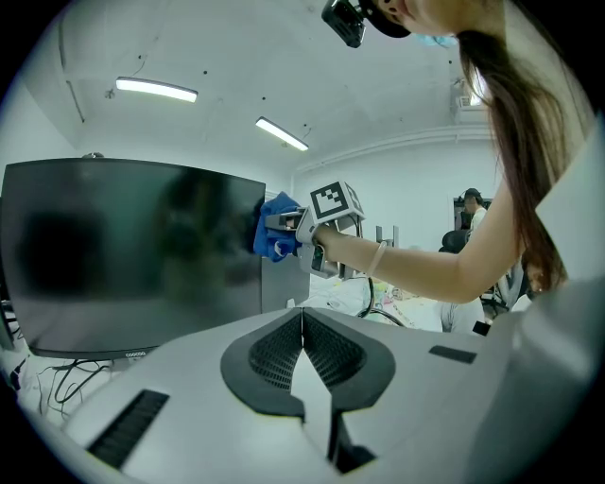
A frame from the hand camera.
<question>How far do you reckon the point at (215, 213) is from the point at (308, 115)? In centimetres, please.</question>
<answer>317.8 centimetres</answer>
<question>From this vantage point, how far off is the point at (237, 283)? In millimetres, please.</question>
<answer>295 millimetres</answer>
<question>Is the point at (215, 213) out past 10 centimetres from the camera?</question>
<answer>yes</answer>
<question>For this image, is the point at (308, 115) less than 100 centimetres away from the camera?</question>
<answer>no</answer>
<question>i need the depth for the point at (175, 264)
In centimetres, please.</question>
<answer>20.5 centimetres</answer>
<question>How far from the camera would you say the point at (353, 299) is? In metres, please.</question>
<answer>0.677 metres</answer>
